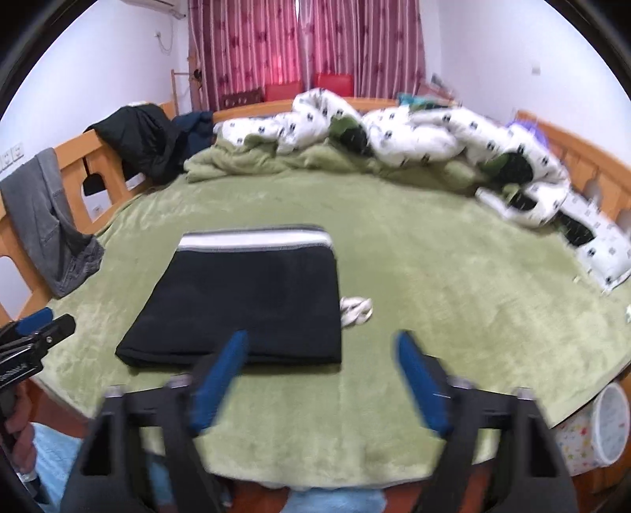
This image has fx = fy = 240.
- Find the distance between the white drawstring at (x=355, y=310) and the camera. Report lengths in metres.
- 0.344 m.
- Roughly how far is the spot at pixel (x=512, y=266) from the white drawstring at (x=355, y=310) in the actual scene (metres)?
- 0.391 m.
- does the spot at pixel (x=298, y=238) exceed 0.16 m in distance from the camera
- Yep.
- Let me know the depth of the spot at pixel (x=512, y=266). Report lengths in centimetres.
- 41.8 cm.
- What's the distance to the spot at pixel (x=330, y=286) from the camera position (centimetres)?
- 33.4 cm.
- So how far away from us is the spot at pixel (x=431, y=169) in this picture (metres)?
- 0.698 m.
